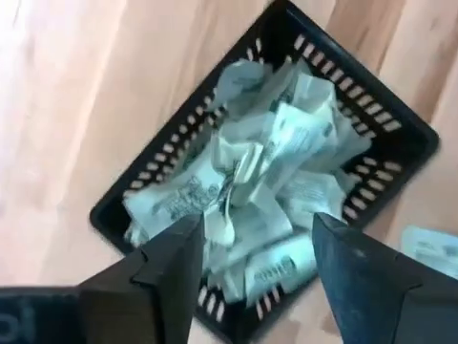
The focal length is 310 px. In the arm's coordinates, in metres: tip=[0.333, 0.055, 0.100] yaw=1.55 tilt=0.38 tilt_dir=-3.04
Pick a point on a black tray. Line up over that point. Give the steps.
Black tray: at (284, 37)
Going straight down, the gripper lands at: (259, 213)
Gap right in the picture ≈ 0.014 m
Gap up in the picture ≈ 0.093 m
Picture right, in the arm's axes = (cos(yaw), sin(yaw)) = (cos(1.55), sin(1.55)) = (0.021, 1.000)
Picture up, in the arm's axes = (-sin(yaw), cos(yaw)) = (-1.000, 0.021)
Move = gap right × picture right + gap up × picture up = 0.014 × (0.021, 1.000) + 0.093 × (-1.000, 0.021) = (-0.093, 0.016) m
Goal = tip + move = (0.333, 0.055) + (-0.093, 0.016) = (0.240, 0.071) m
Distance to move = √((-0.093)² + 0.016²) = 0.094 m
Already lined up (within 0.02 m)? 0.094 ≥ 0.02, so no
